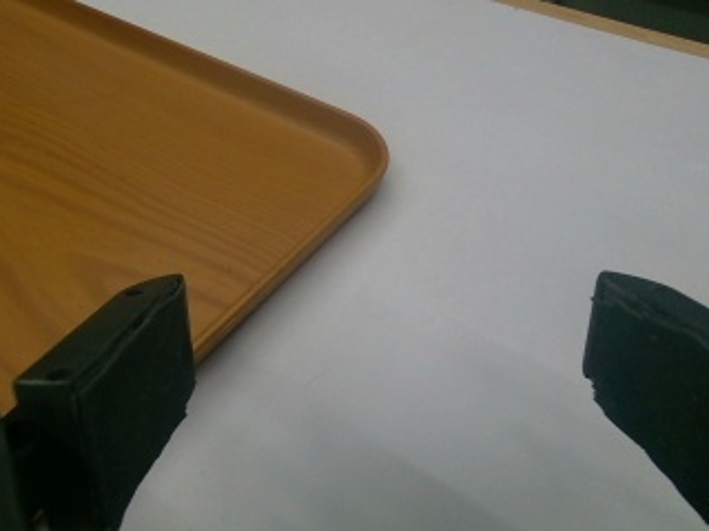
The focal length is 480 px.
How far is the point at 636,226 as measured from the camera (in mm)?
206

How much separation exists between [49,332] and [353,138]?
0.136m

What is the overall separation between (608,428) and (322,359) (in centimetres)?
8.6

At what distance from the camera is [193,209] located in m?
0.180

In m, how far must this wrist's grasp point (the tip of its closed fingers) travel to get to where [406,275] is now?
0.061

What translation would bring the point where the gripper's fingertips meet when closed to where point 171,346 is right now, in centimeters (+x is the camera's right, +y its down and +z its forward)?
(-3.8, 0.7, -3.1)

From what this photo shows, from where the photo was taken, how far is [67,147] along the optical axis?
0.197 m

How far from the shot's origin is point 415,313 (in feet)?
0.530

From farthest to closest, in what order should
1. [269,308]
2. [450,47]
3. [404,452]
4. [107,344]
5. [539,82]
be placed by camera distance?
[450,47]
[539,82]
[269,308]
[404,452]
[107,344]

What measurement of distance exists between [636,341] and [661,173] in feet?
0.640

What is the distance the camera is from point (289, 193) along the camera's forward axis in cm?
19.1

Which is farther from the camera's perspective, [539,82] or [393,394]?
[539,82]

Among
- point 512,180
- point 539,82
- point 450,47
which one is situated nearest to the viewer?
point 512,180

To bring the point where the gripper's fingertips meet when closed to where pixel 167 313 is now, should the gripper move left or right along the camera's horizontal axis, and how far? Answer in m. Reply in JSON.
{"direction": "left", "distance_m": 0.038}

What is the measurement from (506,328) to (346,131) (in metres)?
0.108

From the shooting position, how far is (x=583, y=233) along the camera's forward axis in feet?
0.653

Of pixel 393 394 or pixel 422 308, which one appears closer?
pixel 393 394

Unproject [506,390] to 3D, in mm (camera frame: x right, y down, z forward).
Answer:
(46, 38, 146)

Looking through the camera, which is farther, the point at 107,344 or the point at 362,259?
the point at 362,259

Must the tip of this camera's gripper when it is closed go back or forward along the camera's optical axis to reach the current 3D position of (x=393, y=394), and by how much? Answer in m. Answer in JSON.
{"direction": "forward", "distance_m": 0.028}

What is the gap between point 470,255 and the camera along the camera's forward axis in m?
0.183

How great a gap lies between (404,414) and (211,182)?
0.385ft

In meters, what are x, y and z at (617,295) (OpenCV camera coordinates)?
(0.046, 0.005, 0.084)

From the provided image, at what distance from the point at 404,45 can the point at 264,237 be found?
191 mm

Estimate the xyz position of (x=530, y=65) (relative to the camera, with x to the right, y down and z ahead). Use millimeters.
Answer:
(110, -125, 301)

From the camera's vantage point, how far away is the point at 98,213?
0.570 feet

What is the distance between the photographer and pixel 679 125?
0.882 feet
